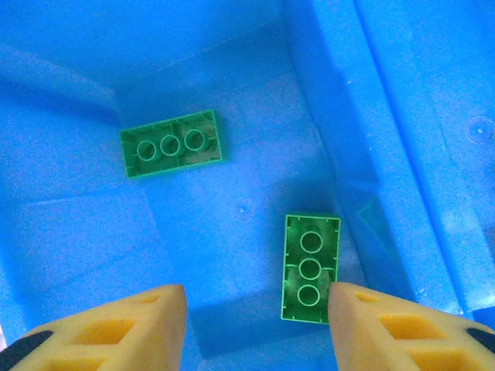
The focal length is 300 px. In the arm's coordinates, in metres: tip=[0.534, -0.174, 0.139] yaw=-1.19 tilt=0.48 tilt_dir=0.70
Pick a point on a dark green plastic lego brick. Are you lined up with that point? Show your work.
Dark green plastic lego brick: pixel (312, 235)
Spot straight below the gripper: (280, 244)
Gap right in the image ≈ 0.019 m
Gap up in the image ≈ 0.006 m
Image right, in the arm's axes = (cos(yaw), sin(yaw)) = (cos(-1.19), sin(-1.19)) = (0.372, -0.928)
Image up, in the arm's axes = (-sin(yaw), cos(yaw)) = (0.928, 0.372)
Move = gap right · image right + gap up · image up = 0.019 · (0.372, -0.928) + 0.006 · (0.928, 0.372) = (0.013, -0.015) m
New position = tip + move = (0.534, -0.174) + (0.013, -0.015) = (0.547, -0.189) m
Length of the move = √(0.013² + (-0.015)²) = 0.01985 m
Lined up (within 0.02 m)? 0.01985 < 0.02, so yes
